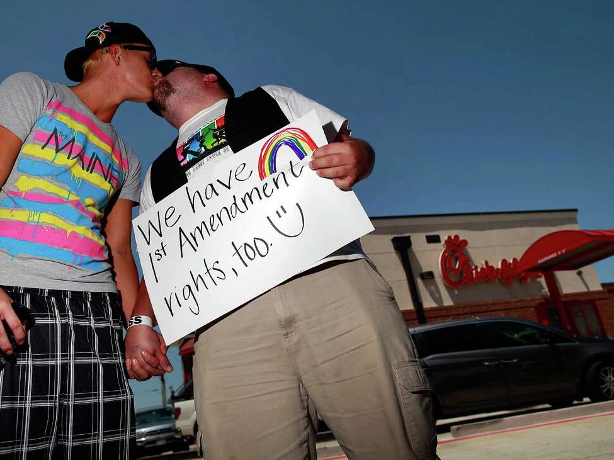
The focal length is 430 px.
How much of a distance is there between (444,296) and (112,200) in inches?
614

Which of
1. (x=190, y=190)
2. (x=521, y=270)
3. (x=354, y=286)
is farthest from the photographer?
(x=521, y=270)

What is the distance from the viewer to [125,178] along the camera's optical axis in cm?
222

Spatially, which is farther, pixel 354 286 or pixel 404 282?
pixel 404 282

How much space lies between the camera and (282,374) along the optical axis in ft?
5.07

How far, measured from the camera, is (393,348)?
4.93 ft

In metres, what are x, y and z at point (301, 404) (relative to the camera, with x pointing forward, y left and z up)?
(1.54, 0.02, -0.62)

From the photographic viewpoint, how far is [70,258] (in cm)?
166

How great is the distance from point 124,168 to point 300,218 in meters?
1.09

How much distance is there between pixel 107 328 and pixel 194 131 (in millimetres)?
977

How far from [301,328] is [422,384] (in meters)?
0.45

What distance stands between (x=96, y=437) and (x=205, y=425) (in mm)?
395

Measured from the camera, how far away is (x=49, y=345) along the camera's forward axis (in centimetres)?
151

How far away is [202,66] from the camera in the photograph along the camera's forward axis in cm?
238

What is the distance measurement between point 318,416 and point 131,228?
4.31 feet

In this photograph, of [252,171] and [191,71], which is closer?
[252,171]

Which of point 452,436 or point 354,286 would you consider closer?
point 354,286

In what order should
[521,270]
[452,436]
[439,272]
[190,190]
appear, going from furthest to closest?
[439,272] → [521,270] → [452,436] → [190,190]

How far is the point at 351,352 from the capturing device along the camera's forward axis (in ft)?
4.90

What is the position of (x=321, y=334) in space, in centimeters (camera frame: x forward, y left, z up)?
(153, -5, -37)

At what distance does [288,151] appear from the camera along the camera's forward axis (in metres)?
1.70

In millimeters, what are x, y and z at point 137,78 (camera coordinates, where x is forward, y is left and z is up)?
(2221, 889, 793)

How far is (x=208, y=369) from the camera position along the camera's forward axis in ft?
5.33
